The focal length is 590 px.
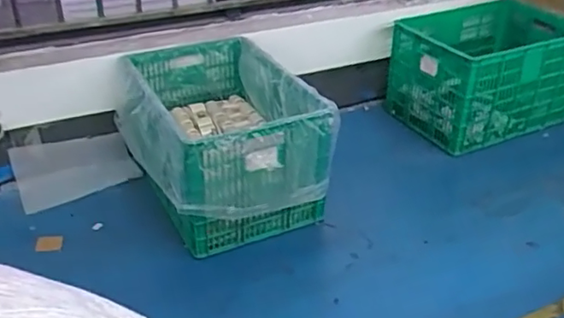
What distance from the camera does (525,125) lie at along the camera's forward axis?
2299 mm

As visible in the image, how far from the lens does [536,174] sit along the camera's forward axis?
6.860ft

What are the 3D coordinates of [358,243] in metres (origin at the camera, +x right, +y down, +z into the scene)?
(0.224, 0.246, 1.735)

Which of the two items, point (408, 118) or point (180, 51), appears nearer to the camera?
point (180, 51)

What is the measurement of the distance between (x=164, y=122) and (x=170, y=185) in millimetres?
182

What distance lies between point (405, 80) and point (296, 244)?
3.050ft

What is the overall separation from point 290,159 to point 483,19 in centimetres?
123.7

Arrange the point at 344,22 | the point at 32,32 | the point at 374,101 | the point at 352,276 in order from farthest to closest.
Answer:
the point at 374,101, the point at 344,22, the point at 32,32, the point at 352,276

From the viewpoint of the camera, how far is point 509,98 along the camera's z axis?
2.187 metres

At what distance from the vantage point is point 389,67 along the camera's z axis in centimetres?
239.5

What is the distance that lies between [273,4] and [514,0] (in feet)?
3.356

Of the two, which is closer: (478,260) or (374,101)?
(478,260)

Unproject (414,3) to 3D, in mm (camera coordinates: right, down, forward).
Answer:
(543, -638, 2438)

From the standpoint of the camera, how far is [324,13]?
232.3 centimetres

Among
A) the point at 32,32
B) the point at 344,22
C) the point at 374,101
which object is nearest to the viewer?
the point at 32,32

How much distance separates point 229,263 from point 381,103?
3.740ft

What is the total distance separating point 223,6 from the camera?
2.103 m

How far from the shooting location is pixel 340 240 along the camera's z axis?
1761mm

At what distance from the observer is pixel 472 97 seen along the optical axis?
2097 mm

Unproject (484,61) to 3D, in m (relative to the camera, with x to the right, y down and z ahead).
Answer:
(0.700, -0.335, 2.044)

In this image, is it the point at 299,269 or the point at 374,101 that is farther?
the point at 374,101

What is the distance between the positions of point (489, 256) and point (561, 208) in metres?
0.368

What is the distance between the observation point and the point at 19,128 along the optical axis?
190.8cm
